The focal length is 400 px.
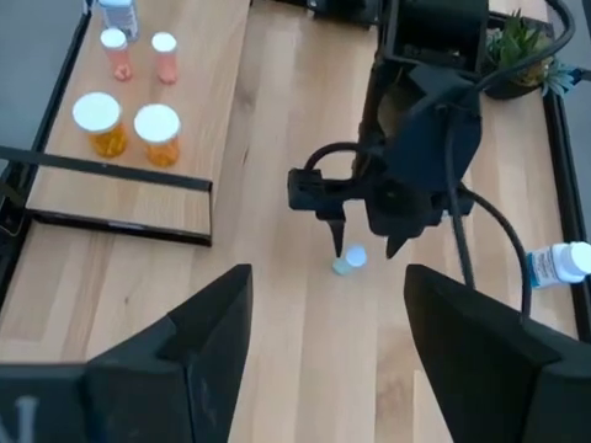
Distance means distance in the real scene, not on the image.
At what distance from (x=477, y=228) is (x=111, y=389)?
59.9cm

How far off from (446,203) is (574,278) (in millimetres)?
290

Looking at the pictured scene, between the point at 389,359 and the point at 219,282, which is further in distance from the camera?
the point at 389,359

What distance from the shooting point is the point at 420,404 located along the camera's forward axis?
47.5 cm

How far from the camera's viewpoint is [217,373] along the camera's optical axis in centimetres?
7.6

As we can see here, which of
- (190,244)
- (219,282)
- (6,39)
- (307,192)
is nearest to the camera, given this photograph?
(219,282)

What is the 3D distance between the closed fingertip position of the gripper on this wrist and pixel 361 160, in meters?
0.28

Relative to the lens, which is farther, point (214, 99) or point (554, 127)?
point (554, 127)

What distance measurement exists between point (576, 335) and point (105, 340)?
60.5 centimetres

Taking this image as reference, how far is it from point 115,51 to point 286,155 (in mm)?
241

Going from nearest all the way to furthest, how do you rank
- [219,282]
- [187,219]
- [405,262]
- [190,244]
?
[219,282] < [187,219] < [190,244] < [405,262]

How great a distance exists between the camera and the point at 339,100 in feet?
1.96

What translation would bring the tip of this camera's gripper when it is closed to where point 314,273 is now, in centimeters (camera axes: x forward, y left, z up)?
(39.2, -1.5, -4.8)

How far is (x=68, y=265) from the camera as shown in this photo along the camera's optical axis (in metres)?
0.45

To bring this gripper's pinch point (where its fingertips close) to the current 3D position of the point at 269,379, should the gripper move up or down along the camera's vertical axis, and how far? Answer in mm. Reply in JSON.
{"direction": "down", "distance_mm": 161}

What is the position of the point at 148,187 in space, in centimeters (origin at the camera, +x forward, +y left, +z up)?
(44.6, 16.7, 3.9)

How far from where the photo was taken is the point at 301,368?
46.1 cm

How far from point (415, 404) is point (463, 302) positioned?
45.2cm

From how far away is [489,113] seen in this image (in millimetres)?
649

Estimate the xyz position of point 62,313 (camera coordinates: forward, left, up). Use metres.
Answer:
(0.428, 0.256, -0.100)

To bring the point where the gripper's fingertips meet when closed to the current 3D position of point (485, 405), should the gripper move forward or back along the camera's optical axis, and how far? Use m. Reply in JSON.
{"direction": "back", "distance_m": 0.039}

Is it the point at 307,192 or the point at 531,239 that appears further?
the point at 531,239

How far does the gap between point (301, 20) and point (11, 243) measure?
0.52 meters

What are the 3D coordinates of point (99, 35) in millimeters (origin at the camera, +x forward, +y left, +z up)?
(495, 251, 238)

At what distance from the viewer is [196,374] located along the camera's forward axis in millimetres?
65

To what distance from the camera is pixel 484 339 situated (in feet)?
0.23

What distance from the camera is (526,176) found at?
2.041 feet
